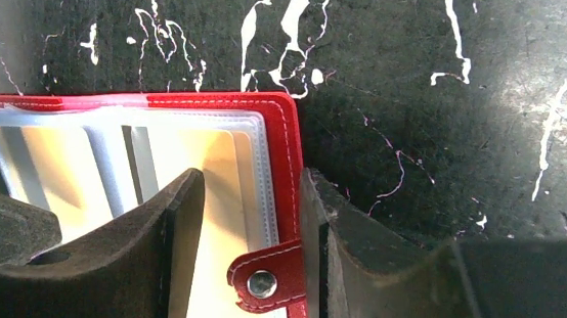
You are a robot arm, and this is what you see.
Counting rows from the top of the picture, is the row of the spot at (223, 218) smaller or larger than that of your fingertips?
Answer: larger
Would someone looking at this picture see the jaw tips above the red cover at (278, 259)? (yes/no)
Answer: yes
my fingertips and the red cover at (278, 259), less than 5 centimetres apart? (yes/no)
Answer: yes
